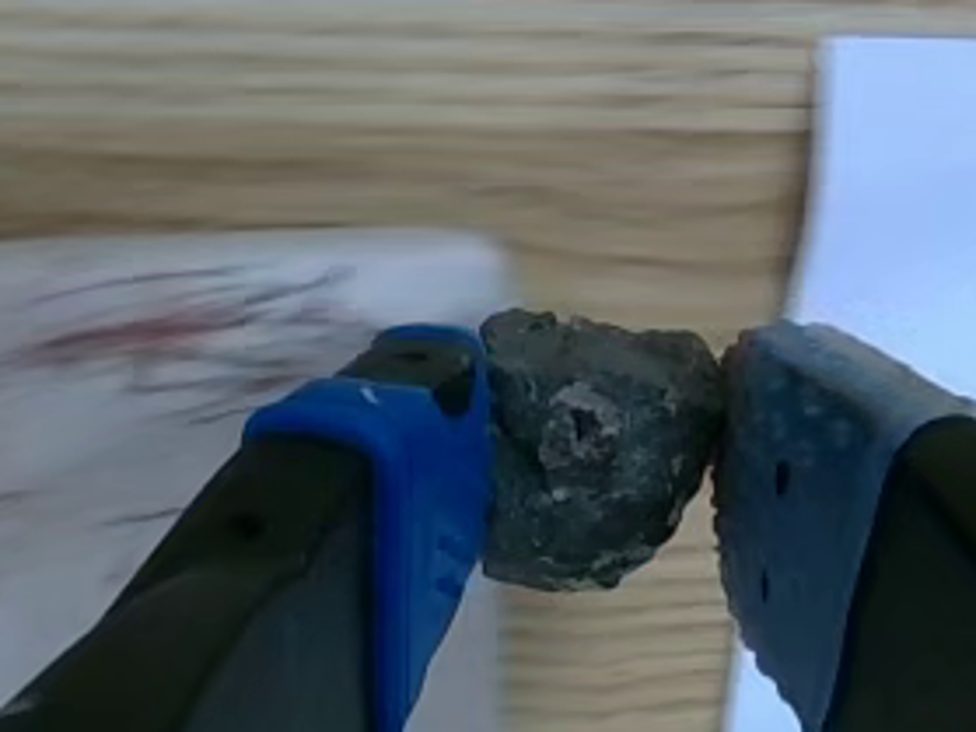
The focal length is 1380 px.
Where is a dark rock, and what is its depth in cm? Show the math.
Position in the image: (603, 415)
Endpoints: (603, 327), (603, 586)
Size in the image = 586 - 327 = 259 px
True size: about 2.8 cm
Distance from the camera = focal length * true size / size in the image = 1380 * 2.8 / 259 = 14.9 cm
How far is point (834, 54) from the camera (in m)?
0.13
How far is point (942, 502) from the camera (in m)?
0.11
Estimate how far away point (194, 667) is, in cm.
8.7
